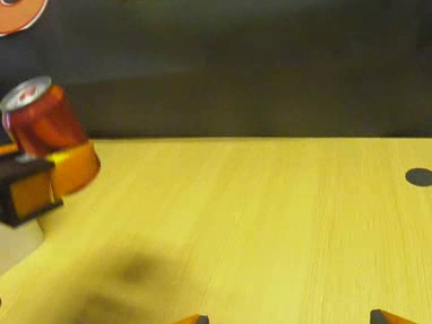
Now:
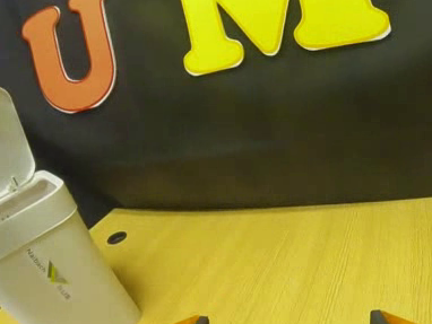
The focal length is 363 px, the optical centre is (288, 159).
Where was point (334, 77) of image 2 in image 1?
[256, 9]
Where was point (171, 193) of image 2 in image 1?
[86, 122]
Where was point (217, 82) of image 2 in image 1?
[143, 7]
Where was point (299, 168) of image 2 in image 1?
[211, 99]
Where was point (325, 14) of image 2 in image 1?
out of view
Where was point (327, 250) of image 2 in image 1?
[230, 181]
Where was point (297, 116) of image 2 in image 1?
[214, 46]
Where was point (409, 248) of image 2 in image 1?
[313, 185]
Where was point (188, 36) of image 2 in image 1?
out of view
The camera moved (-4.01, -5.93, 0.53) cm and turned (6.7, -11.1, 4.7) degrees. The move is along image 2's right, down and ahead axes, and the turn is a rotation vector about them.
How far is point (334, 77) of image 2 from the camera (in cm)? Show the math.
Match in image 1: (256, 9)
Lens distortion: too large to triangulate
Depth ≈ 55.1 cm
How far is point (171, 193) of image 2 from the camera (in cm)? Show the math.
Match in image 1: (86, 122)
Lens distortion: too large to triangulate
Depth ≈ 76.2 cm
